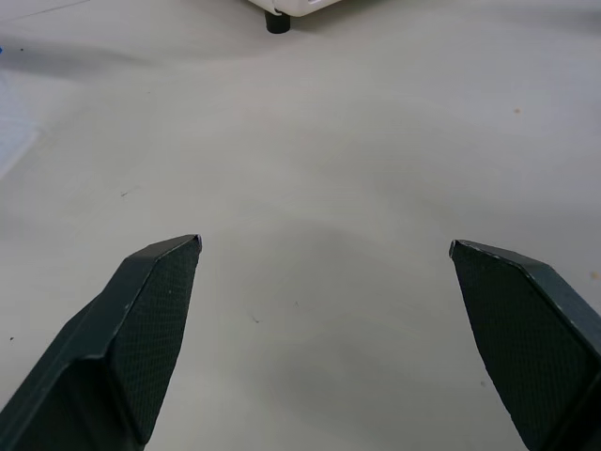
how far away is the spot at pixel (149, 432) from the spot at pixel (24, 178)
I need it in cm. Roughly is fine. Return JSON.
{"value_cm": 20}
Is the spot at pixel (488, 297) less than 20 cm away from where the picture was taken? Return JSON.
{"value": true}
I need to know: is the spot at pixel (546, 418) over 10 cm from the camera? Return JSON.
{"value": false}
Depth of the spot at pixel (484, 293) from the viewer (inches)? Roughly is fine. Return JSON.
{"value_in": 3}
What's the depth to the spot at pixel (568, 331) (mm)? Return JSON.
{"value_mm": 60}
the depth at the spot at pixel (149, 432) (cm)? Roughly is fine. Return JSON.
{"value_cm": 7}
